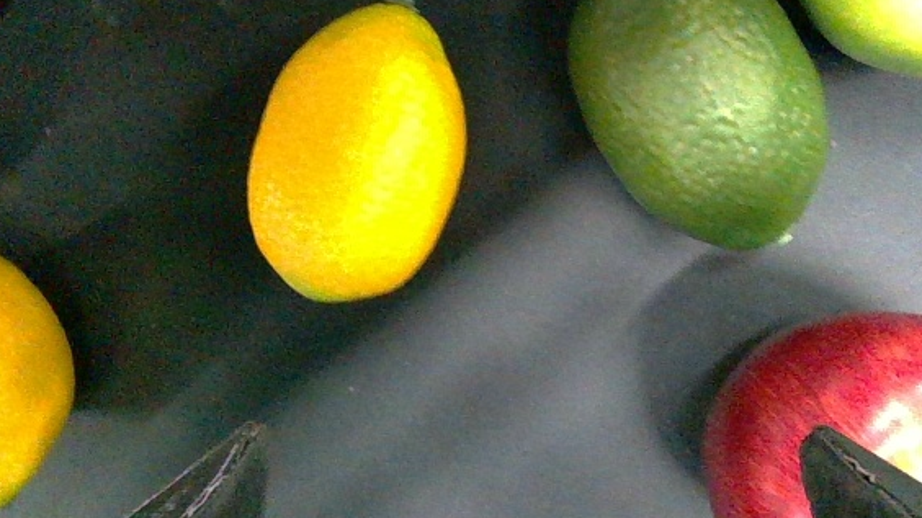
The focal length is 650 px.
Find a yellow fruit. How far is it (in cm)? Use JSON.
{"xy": [4, 378], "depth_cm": 19.6}
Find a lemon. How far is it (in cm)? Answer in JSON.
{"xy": [358, 149], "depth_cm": 16.3}
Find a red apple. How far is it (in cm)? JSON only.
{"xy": [775, 468], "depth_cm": 15.7}
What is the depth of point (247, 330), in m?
0.228
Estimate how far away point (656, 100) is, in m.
0.154
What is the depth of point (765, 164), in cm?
15.2
